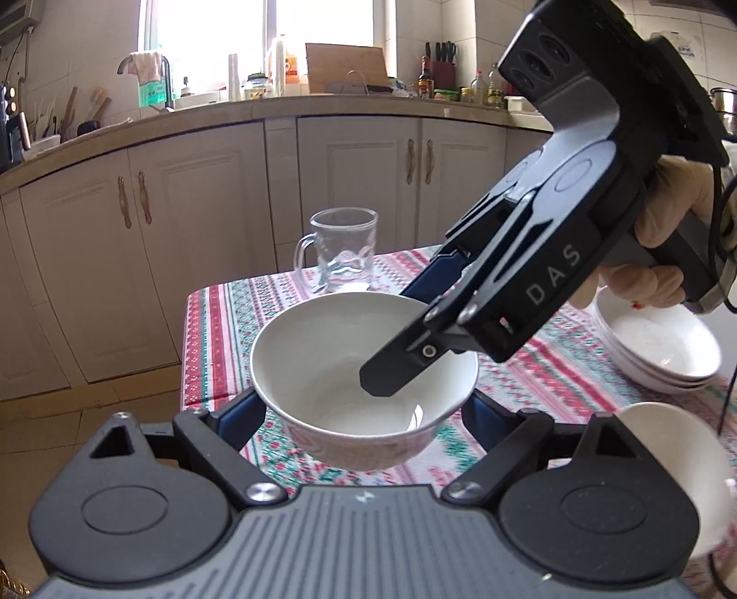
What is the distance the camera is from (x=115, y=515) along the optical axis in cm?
3.9

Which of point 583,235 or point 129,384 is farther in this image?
point 129,384

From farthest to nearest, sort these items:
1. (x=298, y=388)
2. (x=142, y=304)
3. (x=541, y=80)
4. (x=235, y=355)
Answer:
(x=142, y=304), (x=235, y=355), (x=298, y=388), (x=541, y=80)

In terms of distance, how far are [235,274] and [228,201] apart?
217 mm

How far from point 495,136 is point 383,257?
85.8 cm

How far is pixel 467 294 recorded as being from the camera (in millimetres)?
100

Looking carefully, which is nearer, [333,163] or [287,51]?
[333,163]

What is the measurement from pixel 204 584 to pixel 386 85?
154.1cm

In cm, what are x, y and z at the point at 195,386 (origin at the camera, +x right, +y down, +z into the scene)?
(-15.8, 7.1, 28.5)

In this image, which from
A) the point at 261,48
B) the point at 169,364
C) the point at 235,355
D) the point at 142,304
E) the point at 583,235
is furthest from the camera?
the point at 261,48

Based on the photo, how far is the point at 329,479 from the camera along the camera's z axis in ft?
0.69

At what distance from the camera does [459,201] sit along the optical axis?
44.18 inches

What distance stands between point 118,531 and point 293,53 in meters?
1.53

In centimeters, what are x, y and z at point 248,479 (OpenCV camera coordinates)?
(-2.4, 3.5, 6.1)

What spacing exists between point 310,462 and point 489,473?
18.7 centimetres

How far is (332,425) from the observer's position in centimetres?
17.1

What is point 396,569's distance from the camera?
1.50 inches

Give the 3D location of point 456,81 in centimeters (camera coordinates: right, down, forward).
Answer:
(40.8, -102.4, 125.3)

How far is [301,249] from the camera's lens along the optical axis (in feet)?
1.24

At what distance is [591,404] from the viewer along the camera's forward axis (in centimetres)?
25.2

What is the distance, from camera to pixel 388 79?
121.9 centimetres

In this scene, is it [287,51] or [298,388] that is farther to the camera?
[287,51]

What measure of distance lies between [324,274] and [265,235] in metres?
0.59
